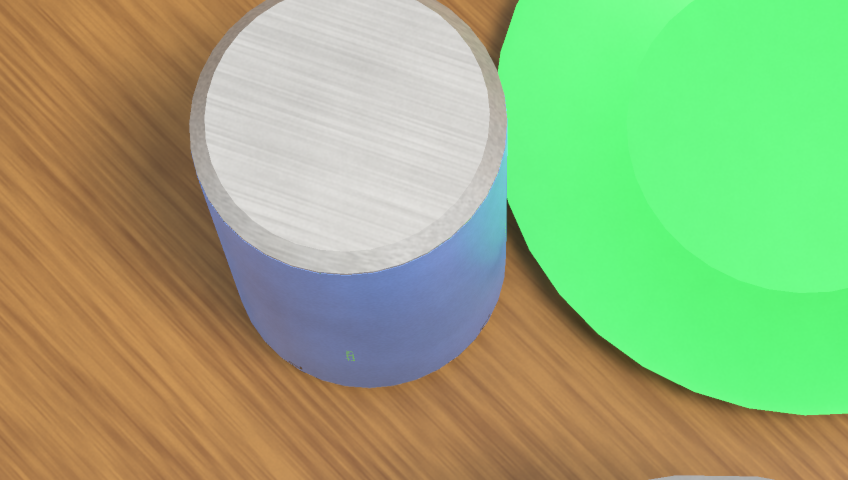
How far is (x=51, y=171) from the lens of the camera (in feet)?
2.149

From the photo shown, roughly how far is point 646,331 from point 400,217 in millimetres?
114

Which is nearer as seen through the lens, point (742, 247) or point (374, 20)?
point (374, 20)

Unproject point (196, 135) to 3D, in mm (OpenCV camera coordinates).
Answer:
(-53, -24, 541)

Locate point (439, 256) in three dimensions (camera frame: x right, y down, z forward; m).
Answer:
(0.004, 0.004, 0.541)

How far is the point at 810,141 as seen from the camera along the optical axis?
2.122ft

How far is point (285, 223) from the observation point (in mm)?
532

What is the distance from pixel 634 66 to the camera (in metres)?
0.655

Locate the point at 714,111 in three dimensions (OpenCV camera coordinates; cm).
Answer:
(8.1, -3.6, 65.0)

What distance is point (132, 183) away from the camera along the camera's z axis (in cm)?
65.3

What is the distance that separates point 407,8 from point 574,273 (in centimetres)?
11.0

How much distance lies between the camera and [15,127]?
0.660 metres

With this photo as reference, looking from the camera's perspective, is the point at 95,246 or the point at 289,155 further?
the point at 95,246

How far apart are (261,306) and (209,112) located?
68 millimetres

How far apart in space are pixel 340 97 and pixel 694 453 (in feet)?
0.502

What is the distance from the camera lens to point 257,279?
22.16 inches

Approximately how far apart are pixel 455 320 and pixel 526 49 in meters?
0.091

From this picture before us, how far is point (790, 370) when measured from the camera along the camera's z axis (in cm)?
61.7

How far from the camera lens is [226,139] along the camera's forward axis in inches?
21.20

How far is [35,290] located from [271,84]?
0.440ft
